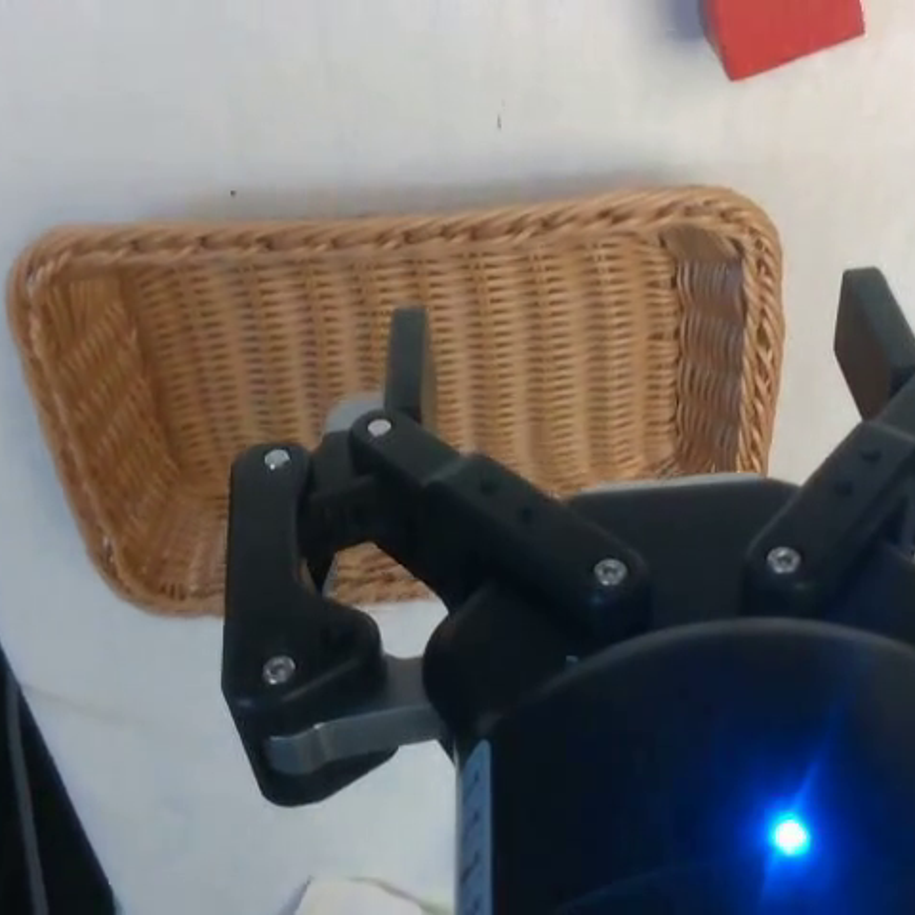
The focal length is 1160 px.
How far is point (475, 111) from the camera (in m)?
0.463
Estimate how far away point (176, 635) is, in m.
0.639
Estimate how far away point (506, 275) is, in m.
0.496
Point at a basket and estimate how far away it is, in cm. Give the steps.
Position in the image: (128, 479)
Opposite edges: (43, 427), (781, 377)
Size in pixels = √((781 − 43)² + (427 − 377)²) = 740 px
Actual size ≈ 30.2 cm
Distance from the camera = focal length × actual size / size in pixels = 1160 × 30.2 / 740 = 47.3 cm
